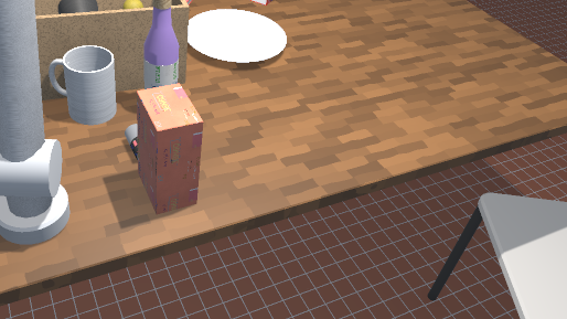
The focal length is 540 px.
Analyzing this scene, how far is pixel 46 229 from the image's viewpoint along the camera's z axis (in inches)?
28.33

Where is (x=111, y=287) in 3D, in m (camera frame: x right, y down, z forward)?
(-0.526, 0.391, 1.638)

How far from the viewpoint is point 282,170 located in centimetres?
91.9

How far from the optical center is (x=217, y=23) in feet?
4.045

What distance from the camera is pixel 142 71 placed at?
0.996 metres

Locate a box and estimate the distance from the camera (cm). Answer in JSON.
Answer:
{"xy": [169, 147], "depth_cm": 72.2}

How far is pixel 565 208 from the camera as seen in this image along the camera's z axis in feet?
5.043

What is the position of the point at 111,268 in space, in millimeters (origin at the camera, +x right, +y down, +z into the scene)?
(-241, 153, 747)

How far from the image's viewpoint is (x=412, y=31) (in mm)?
1356

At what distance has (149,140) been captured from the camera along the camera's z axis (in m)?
0.742

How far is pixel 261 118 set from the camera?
39.85 inches
